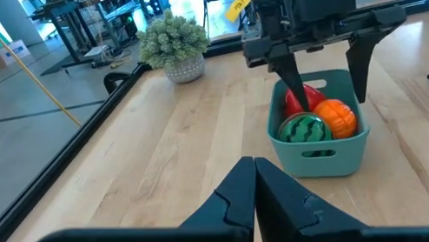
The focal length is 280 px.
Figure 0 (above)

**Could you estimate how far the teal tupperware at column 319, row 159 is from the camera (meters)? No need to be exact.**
0.29 m

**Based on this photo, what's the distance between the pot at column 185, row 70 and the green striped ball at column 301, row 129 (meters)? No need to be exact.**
0.36 m

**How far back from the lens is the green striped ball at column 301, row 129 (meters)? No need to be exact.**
0.29 m

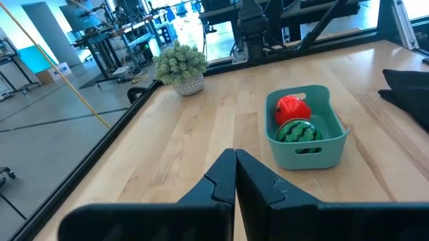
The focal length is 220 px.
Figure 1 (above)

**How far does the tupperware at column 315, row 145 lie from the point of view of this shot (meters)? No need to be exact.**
0.27 m

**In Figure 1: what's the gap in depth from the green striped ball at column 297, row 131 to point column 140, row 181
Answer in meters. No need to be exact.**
0.08 m

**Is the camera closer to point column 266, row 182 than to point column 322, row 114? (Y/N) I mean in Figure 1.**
Y

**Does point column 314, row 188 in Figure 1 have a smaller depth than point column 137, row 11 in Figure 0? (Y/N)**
Y

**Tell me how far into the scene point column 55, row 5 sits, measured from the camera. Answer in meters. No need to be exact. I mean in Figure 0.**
3.62 m

